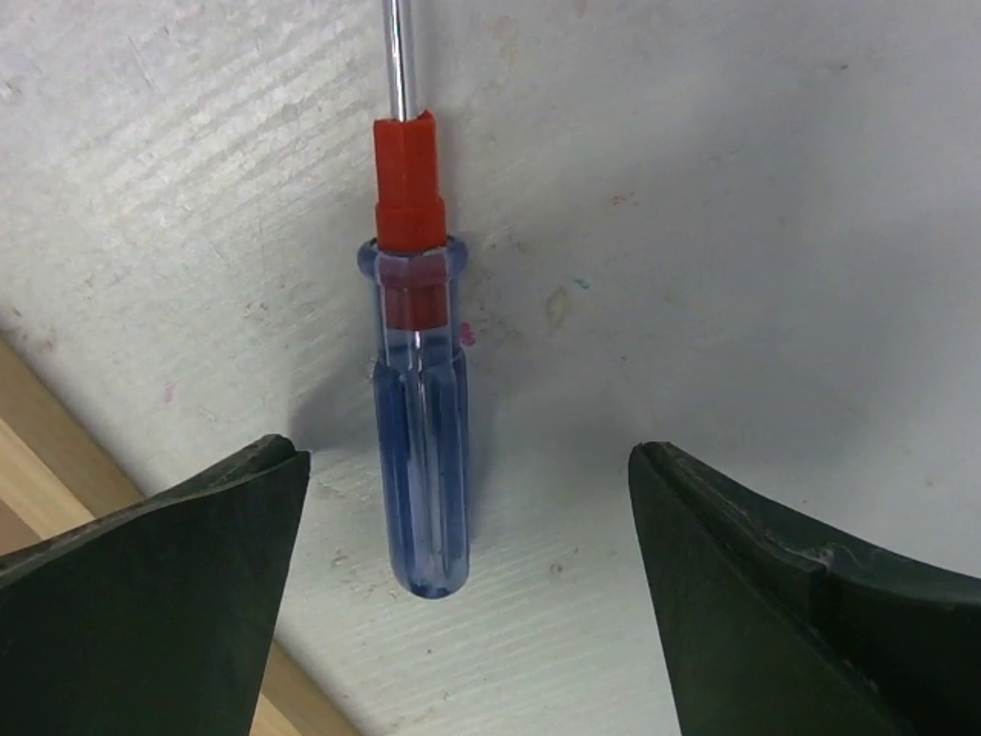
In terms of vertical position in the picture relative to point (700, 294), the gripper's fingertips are further down.
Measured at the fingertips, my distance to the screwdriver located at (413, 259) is 4.8 cm.
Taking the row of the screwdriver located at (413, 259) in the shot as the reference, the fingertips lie below it.
